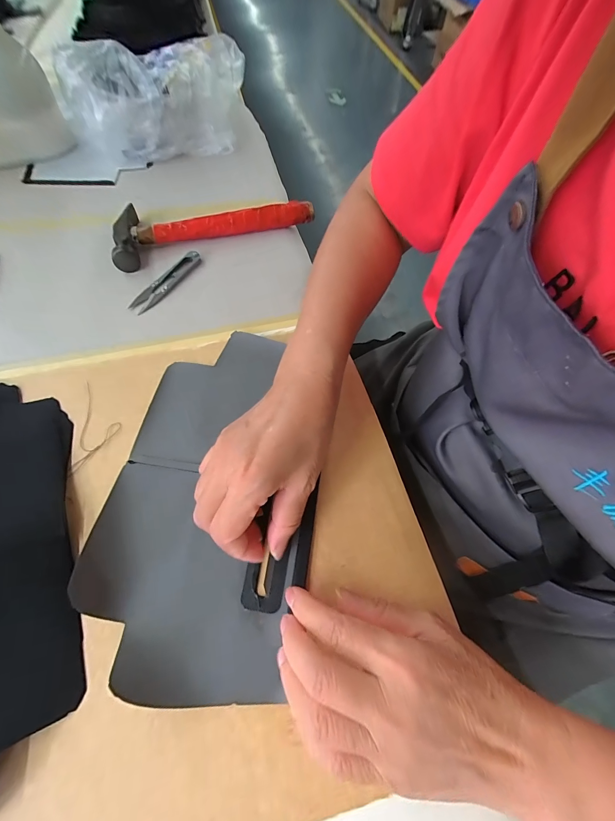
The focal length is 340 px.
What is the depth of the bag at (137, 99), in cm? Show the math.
Opposite edges: (58, 85), (244, 75)
Real span ≈ 27.0 cm
Span in the image = √((244 − 58)² + (85 − 75)²) = 186 px
Distance from the camera = focal length × real span / span in the image = 340 × 27.0 / 186 = 49.4 cm
